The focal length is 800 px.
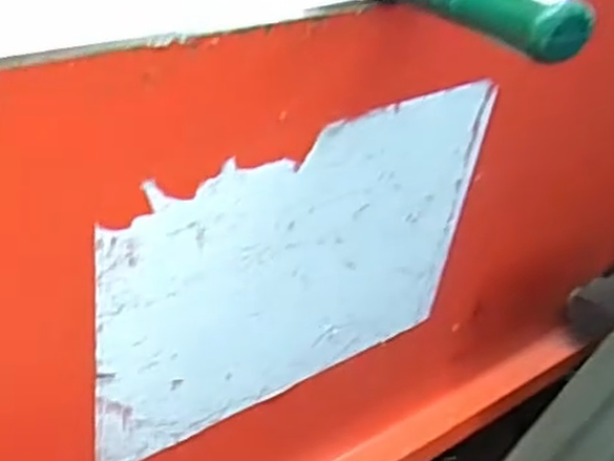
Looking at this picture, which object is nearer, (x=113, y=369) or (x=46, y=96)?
(x=46, y=96)

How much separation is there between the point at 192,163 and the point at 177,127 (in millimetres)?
22

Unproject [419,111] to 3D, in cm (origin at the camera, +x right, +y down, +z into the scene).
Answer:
(5.6, -6.0, 41.5)

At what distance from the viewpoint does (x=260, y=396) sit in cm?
45.3

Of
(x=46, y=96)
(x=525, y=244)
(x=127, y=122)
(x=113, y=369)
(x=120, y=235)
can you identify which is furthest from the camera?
(x=525, y=244)

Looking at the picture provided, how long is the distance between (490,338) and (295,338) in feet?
0.999

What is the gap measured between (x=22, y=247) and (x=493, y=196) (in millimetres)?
474

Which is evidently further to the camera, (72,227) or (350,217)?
(350,217)

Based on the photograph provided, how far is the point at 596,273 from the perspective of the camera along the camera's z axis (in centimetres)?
71.0

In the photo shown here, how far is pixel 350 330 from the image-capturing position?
48.3cm

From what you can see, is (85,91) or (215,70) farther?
(215,70)

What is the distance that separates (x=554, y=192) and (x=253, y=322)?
1.188 feet

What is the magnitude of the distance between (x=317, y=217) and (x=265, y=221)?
0.037 m

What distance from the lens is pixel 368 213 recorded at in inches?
17.05

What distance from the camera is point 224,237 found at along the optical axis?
0.364 m

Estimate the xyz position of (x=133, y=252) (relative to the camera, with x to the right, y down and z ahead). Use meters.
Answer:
(-0.072, 0.009, 0.328)

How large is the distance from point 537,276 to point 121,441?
0.432m

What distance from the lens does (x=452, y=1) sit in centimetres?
32.0

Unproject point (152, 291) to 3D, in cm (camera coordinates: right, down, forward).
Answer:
(-6.8, 2.7, 34.9)

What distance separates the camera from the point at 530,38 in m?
0.296

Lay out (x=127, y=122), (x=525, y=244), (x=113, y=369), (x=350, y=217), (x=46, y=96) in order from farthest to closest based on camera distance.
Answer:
(x=525, y=244) → (x=350, y=217) → (x=113, y=369) → (x=127, y=122) → (x=46, y=96)

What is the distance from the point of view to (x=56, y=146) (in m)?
0.275

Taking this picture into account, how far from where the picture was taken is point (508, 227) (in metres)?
0.694
